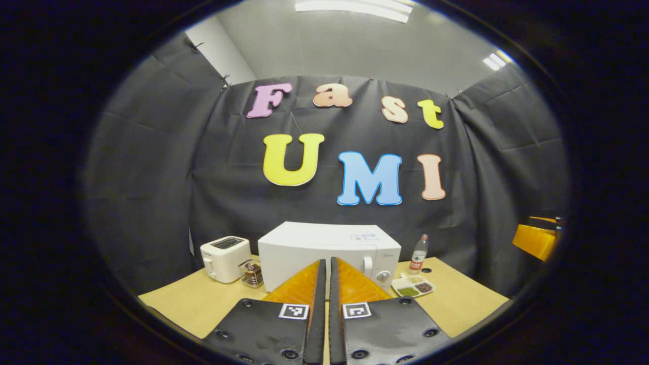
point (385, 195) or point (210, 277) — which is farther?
point (385, 195)

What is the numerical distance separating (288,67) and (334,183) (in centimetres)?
259.0

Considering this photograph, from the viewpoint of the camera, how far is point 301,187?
82.6 cm

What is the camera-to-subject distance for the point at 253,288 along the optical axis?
1.536 feet

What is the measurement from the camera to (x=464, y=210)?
2.500 feet

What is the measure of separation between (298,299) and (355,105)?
108.2cm

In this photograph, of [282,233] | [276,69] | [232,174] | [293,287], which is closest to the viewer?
[293,287]

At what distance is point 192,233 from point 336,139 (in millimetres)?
1159

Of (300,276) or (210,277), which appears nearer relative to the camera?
(300,276)

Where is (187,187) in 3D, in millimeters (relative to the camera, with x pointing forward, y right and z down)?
(733, -858, 15)

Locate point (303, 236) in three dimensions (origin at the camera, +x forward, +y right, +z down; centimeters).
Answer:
(50.3, -7.1, 19.3)

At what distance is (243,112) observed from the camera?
91.8 centimetres

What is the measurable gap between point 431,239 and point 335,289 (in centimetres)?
95.7

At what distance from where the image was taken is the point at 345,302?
0.248 ft

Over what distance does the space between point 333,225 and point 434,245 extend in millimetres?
661

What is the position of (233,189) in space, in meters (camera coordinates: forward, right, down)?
(0.802, -0.516, 0.030)

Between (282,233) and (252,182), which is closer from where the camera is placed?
(282,233)

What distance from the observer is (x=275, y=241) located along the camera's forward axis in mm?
444

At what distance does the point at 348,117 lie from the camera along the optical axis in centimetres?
89.2

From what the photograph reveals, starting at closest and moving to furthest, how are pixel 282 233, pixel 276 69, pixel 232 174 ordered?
pixel 282 233 < pixel 232 174 < pixel 276 69

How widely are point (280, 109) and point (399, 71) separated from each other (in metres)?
2.260

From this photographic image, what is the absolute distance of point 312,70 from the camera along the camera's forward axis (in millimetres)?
2061

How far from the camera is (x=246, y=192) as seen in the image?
0.807 metres
